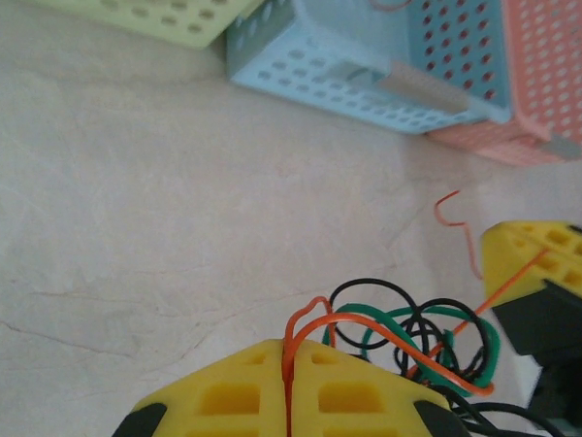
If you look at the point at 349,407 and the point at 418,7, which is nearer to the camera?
the point at 349,407

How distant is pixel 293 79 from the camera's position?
230 mm

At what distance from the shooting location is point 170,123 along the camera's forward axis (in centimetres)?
21.6

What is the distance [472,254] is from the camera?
38.7 centimetres

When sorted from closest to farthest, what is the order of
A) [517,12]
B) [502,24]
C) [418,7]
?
[502,24]
[418,7]
[517,12]

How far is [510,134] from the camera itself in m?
0.333

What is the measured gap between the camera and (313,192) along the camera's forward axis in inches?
10.74

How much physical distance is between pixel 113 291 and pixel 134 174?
0.203 ft

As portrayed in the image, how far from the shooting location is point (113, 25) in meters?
0.199

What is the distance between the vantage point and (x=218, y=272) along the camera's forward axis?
22.4cm

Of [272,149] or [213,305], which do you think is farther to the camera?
[272,149]

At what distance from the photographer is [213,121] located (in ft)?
0.763

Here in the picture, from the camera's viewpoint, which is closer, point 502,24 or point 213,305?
point 213,305

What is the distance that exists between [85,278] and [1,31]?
12.1 centimetres

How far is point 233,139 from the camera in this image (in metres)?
0.239

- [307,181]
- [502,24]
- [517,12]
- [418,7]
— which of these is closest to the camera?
[307,181]

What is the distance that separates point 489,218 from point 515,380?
174 mm

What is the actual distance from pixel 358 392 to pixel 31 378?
0.534 ft

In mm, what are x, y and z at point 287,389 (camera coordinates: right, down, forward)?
(-1, 31, 69)

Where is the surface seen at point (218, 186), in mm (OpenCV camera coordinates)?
(-44, -19, 230)

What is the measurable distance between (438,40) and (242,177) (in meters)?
0.228

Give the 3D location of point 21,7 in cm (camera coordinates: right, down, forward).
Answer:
(-12.9, -10.1, 17.9)

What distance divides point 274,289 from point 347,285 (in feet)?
0.169
